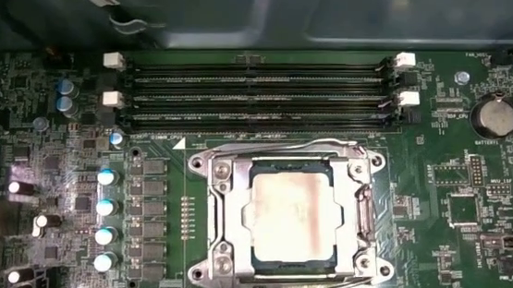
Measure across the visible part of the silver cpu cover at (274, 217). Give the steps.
True span ≈ 8.2 cm
Edge pixels: (208, 221), (372, 212)
Span in the image = √((372 − 208)² + (221 − 212)²) = 164 px
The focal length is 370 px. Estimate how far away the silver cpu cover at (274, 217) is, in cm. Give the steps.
Distance from the camera = focal length × true span ÷ span in the image = 370 × 8.2 ÷ 164 = 18.5 cm
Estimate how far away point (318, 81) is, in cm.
19.7
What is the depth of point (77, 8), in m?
0.16
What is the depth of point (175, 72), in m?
0.19
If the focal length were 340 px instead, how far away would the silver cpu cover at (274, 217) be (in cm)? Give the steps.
Distance from the camera = focal length × true span ÷ span in the image = 340 × 8.2 ÷ 164 = 17.0 cm
